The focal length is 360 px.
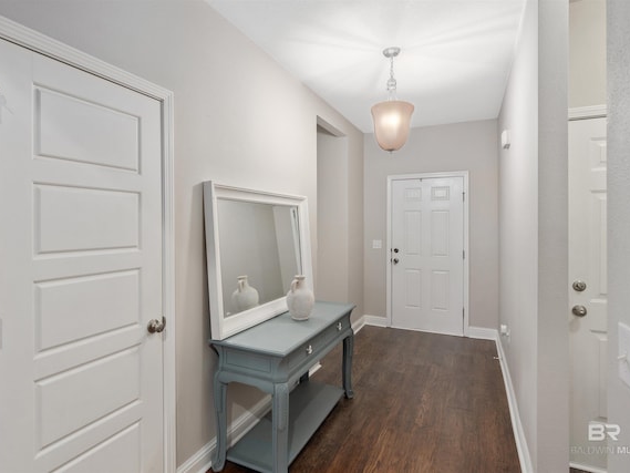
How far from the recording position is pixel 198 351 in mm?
2006

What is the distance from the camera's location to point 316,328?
2.27 meters

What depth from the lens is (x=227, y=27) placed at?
2222 mm

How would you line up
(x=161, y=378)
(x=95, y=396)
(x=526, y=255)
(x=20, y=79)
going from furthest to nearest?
1. (x=526, y=255)
2. (x=161, y=378)
3. (x=95, y=396)
4. (x=20, y=79)

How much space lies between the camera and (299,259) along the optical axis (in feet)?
9.57

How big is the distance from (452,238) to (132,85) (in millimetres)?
3922

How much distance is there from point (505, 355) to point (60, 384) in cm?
338

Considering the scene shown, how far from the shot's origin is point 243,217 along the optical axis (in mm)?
2296

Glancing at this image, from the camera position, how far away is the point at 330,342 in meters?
2.49

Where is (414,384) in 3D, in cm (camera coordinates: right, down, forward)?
(85, 127, 310)

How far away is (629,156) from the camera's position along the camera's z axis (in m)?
0.73

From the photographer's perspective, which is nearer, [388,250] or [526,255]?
[526,255]

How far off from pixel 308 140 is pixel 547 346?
2390 millimetres

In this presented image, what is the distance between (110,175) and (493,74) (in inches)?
118

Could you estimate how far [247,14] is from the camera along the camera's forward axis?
7.07ft

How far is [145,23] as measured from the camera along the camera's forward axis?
1676 millimetres

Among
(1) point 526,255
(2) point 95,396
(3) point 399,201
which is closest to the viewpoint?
(2) point 95,396

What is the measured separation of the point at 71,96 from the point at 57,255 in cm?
60

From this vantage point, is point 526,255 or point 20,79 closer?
point 20,79

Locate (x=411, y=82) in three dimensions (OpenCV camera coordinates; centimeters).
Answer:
(85, -136, 320)

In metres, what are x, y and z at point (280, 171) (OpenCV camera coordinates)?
(-0.27, -0.51, 2.83)

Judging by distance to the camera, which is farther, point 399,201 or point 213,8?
point 399,201

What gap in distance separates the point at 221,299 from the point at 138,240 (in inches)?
23.4
